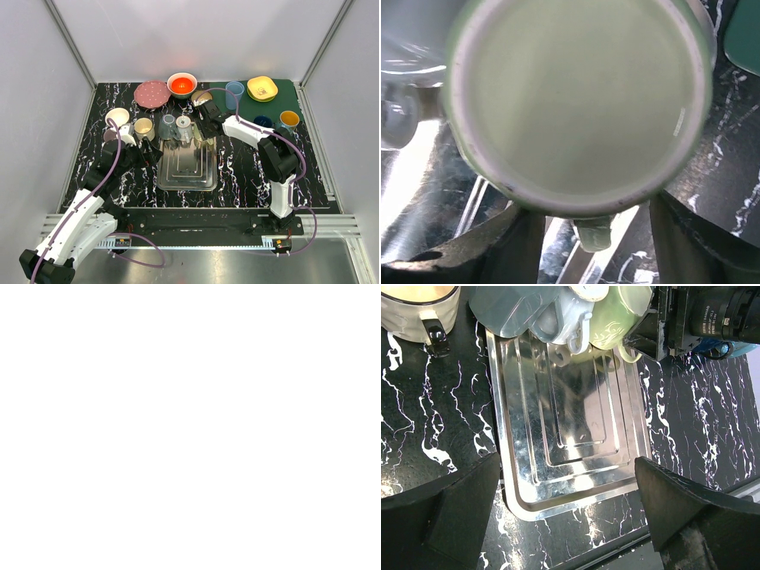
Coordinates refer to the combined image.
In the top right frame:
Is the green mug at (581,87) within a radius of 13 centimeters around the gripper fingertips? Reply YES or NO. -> YES
